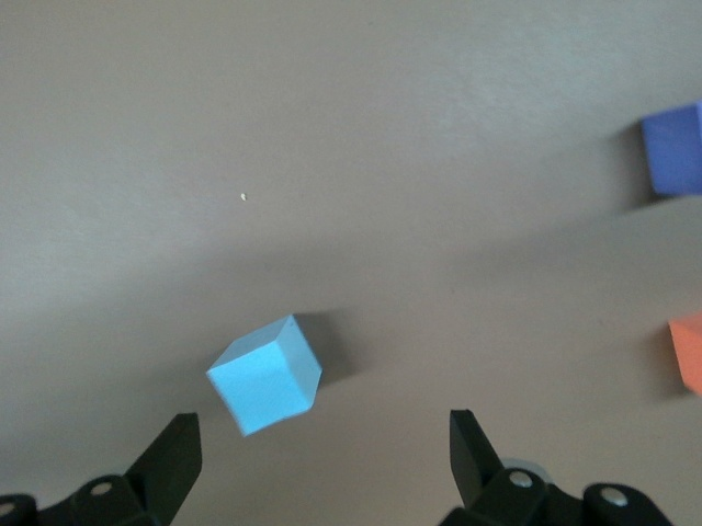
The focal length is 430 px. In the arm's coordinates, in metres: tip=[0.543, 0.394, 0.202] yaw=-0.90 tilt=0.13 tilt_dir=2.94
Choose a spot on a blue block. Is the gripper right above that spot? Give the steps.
Blue block: at (267, 375)
Going straight down, the gripper lands at: (361, 289)
Offset right in the picture ≈ -0.065 m
Offset up in the picture ≈ -0.050 m
Picture right, in the arm's axes = (cos(yaw), sin(yaw)) = (cos(-0.90), sin(-0.90)) = (0.622, -0.783)
Picture up, in the arm's axes = (-sin(yaw), cos(yaw)) = (0.783, 0.622)
Move = offset right * picture right + offset up * picture up = -0.065 * (0.622, -0.783) + (-0.050) * (0.783, 0.622) = (-0.080, 0.020) m
Goal = tip + move = (0.543, 0.394) + (-0.080, 0.020) = (0.463, 0.414) m
Length of the move = sqrt((-0.080)^2 + 0.020^2) = 0.082 m
Lined up (within 0.02 m)? 0.082 >= 0.02, so no
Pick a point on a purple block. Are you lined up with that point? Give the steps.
Purple block: at (675, 150)
Going straight down, the gripper lands at: (361, 289)
Offset right in the picture ≈ 0.217 m
Offset up in the picture ≈ 0.106 m
Picture right, in the arm's axes = (cos(yaw), sin(yaw)) = (cos(-0.90), sin(-0.90)) = (0.622, -0.783)
Picture up, in the arm's axes = (-sin(yaw), cos(yaw)) = (0.783, 0.622)
Move = offset right * picture right + offset up * picture up = 0.217 * (0.622, -0.783) + 0.106 * (0.783, 0.622) = (0.218, -0.104) m
Goal = tip + move = (0.543, 0.394) + (0.218, -0.104) = (0.761, 0.290) m
Length of the move = sqrt(0.218^2 + (-0.104)^2) = 0.242 m
Lined up (within 0.02 m)? 0.242 >= 0.02, so no
